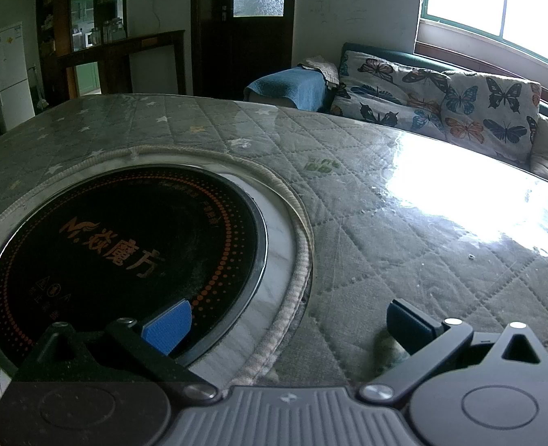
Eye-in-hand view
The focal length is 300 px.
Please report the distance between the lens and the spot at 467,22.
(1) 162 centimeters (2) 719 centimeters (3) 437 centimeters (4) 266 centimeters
1
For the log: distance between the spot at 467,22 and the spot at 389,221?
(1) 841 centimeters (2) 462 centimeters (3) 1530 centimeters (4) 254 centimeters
4
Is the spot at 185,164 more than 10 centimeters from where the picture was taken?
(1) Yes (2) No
1
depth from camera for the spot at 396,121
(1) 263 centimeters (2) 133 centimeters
2
